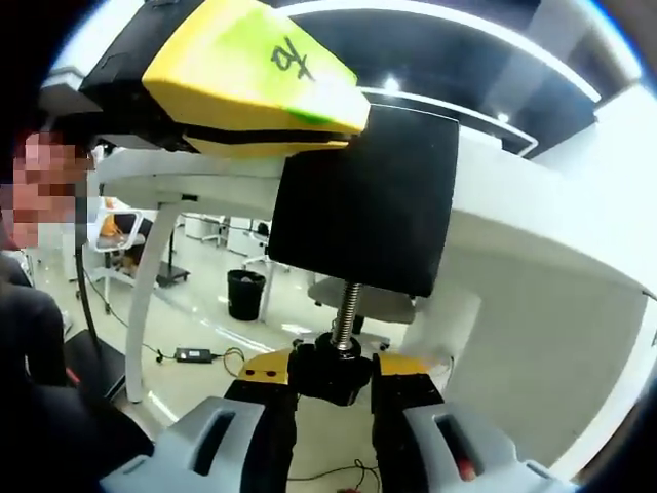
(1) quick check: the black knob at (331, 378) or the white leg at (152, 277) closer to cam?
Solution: The black knob
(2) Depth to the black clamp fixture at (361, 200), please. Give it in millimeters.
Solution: 56 millimeters
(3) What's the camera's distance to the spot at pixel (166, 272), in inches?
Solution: 53.8 inches
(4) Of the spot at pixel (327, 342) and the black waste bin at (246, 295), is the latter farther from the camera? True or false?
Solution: True
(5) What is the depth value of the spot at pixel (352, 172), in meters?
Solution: 0.056 meters
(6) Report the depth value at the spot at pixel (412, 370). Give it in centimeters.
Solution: 8.0 centimeters
